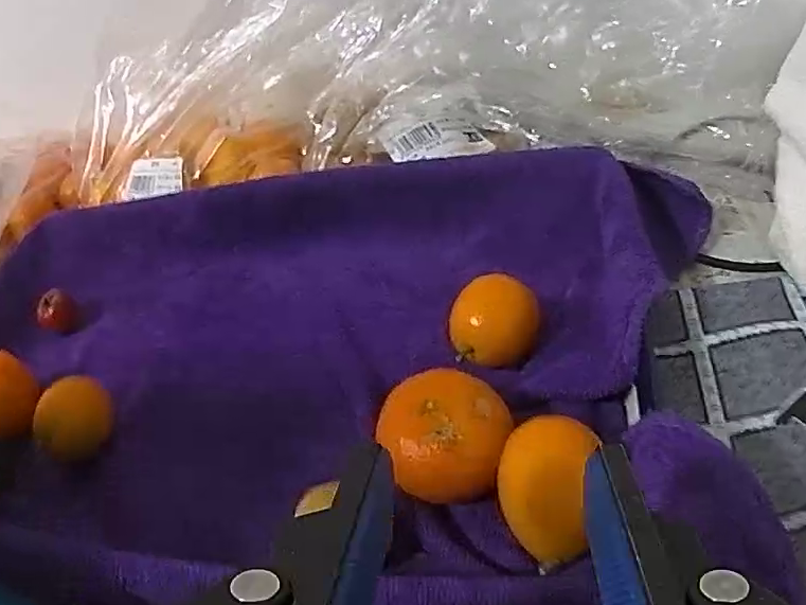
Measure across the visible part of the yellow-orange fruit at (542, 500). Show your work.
Real size: about 3.9 cm
Endpoints: (535, 559), (554, 415)
Apparent size = sqrt((554 - 535)^2 + (559 - 415)^2) = 145 px
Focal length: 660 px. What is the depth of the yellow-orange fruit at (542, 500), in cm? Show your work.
Depth = focal length * real size / apparent size = 660 * 3.9 / 145 = 17.8 cm
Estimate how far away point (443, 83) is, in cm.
34.6
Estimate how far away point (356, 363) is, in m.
0.249
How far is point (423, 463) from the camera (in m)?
0.182
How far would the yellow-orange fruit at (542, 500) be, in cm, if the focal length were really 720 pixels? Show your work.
Depth = focal length * real size / apparent size = 720 * 3.9 / 145 = 19.4 cm
